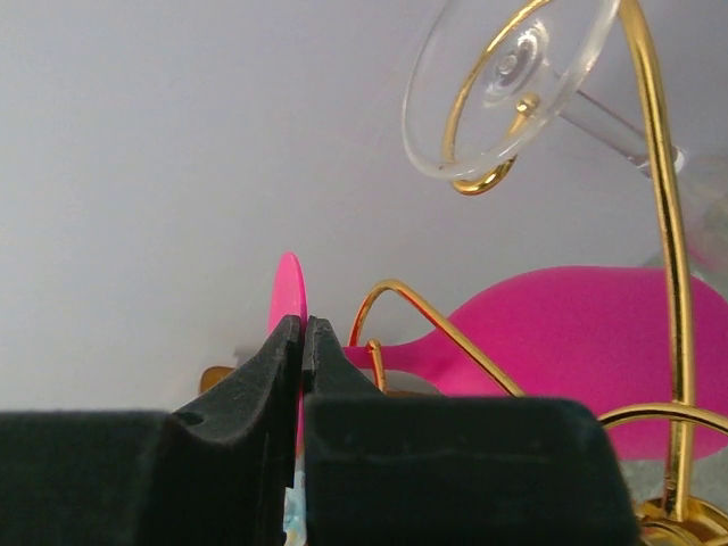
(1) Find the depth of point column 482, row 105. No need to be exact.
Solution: about 14cm
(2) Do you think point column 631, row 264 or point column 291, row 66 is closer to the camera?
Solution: point column 291, row 66
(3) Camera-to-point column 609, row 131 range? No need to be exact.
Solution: about 34cm
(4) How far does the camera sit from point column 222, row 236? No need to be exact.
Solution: about 37cm
